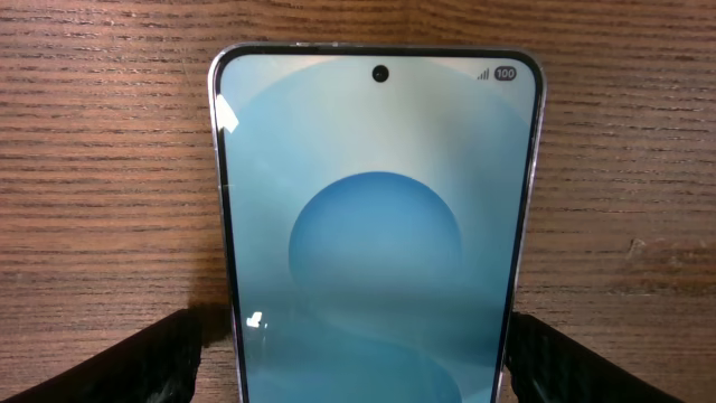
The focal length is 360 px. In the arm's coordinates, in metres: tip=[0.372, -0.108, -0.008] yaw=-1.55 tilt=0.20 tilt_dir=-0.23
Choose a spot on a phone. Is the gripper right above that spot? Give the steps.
Phone: pixel (375, 224)
Spot straight below the gripper: (355, 331)
Gap right in the image ≈ 0.005 m
Gap up in the image ≈ 0.031 m
Image right, in the arm's axes = (cos(yaw), sin(yaw)) = (cos(-1.55), sin(-1.55)) = (0.021, -1.000)
Image up, in the arm's axes = (-sin(yaw), cos(yaw)) = (1.000, 0.021)
Move = gap right × image right + gap up × image up = 0.005 × (0.021, -1.000) + 0.031 × (1.000, 0.021) = (0.031, -0.004) m
New position = tip + move = (0.372, -0.108) + (0.031, -0.004) = (0.403, -0.112) m
Distance to move = √(0.031² + (-0.004)²) = 0.031 m
Lined up (within 0.02 m)? 0.031 ≥ 0.02, so no
